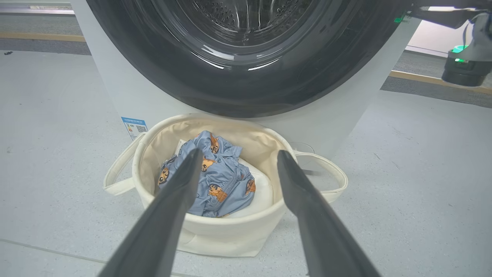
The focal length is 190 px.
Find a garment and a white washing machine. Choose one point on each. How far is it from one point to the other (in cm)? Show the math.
Garment: at (226, 183), depth ≈ 37.3 cm
White washing machine: at (281, 64), depth ≈ 34.4 cm
Difference across the image ≈ 24.8 cm
Depth difference = 37.3 - 34.4 = 2.9 cm
Distance = √(difference across the image² + depth difference²) = √(24.8² + 2.9²) = 25.0 cm
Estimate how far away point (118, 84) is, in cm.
44.0
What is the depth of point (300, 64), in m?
0.329
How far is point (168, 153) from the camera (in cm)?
45.2
